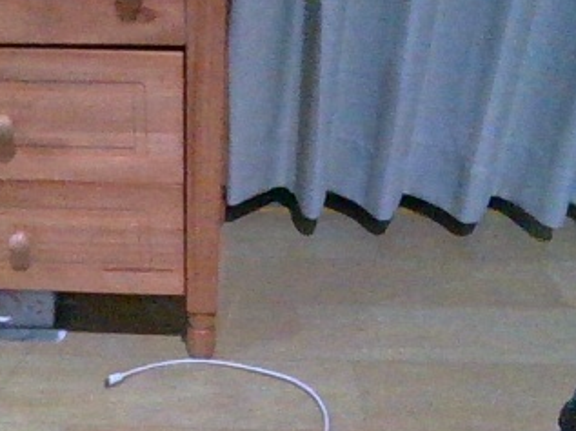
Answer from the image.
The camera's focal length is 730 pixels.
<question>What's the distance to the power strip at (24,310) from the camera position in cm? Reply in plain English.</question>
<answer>Roughly 96.9 cm from the viewpoint.</answer>
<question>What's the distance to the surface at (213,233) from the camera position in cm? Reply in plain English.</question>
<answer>Roughly 82.3 cm from the viewpoint.</answer>
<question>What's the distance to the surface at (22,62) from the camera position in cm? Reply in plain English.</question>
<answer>Roughly 72.6 cm from the viewpoint.</answer>
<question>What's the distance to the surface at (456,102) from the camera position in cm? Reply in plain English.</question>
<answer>Roughly 105.0 cm from the viewpoint.</answer>
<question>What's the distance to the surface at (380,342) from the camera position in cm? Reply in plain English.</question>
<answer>Roughly 101.9 cm from the viewpoint.</answer>
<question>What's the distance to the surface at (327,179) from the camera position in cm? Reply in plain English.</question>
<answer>Roughly 114.6 cm from the viewpoint.</answer>
